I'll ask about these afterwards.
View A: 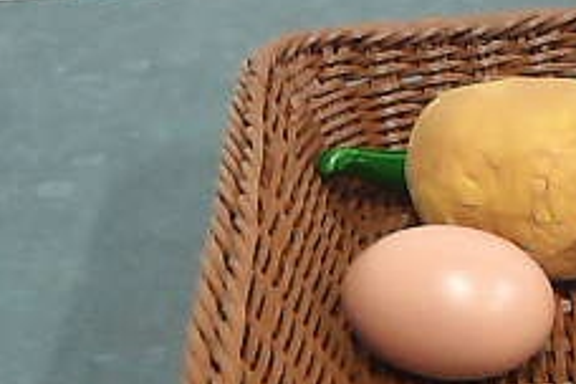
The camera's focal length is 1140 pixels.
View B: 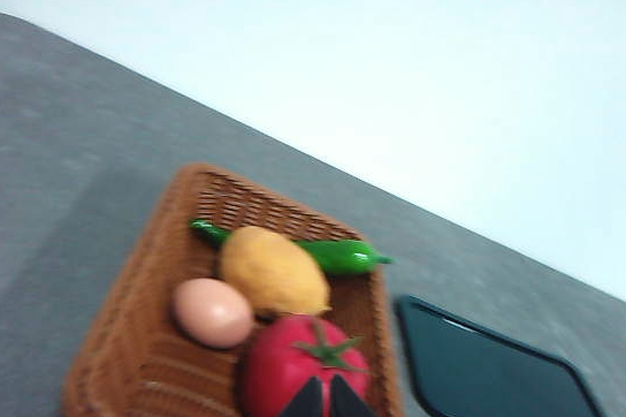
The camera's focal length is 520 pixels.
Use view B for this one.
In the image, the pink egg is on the left.
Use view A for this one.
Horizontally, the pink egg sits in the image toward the right.
